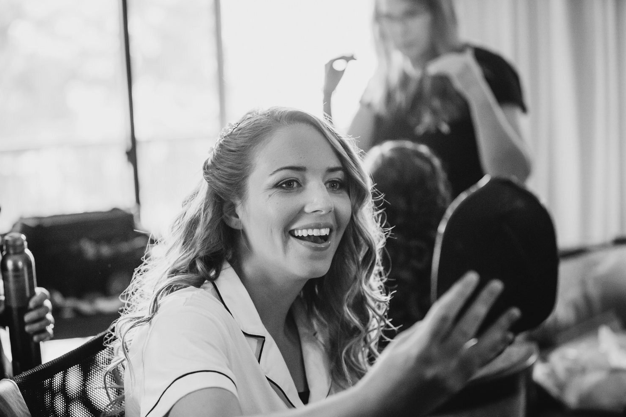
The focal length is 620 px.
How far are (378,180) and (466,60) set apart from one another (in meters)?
1.65

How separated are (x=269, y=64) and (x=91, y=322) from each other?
1782mm

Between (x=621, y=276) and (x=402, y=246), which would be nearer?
(x=402, y=246)

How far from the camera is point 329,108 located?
133 cm

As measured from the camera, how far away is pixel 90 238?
3046 mm

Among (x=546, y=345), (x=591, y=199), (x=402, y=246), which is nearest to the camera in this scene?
(x=402, y=246)

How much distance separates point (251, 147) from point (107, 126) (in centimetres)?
405

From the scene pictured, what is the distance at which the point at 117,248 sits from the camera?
9.99ft

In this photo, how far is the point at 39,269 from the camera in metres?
3.00

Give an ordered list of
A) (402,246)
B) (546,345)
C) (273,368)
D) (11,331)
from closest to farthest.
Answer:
1. (273,368)
2. (11,331)
3. (402,246)
4. (546,345)

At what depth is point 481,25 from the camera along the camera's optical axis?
11.6 ft

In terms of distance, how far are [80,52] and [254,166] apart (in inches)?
162

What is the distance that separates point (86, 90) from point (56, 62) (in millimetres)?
366

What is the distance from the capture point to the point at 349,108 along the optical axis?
3.34m

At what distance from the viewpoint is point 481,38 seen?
3.54 m

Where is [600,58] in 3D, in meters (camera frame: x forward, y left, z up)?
(3.79, -1.76, 0.92)

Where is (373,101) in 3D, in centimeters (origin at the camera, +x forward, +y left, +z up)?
(327, -32, 57)

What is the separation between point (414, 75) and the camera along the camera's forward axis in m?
3.24

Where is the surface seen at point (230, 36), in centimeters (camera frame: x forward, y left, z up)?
(390, 52, 108)

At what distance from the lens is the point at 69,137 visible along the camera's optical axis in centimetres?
488

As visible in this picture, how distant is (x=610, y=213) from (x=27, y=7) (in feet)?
14.4

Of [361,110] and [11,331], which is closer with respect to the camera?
[11,331]

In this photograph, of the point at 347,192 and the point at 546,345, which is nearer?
the point at 347,192
